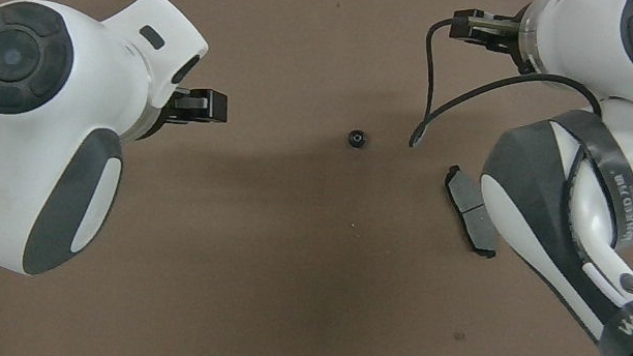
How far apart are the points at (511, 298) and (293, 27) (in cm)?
42.9
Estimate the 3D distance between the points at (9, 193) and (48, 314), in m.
0.46
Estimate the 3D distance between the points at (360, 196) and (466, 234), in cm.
13.7
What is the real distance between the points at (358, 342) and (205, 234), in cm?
22.5
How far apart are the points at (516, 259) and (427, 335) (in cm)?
14.2
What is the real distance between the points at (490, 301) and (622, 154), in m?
0.45
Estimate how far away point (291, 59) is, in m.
0.89
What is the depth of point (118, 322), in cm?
85.0
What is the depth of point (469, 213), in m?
0.86
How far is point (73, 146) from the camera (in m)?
0.43
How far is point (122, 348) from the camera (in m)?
0.85
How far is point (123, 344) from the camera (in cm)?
84.9
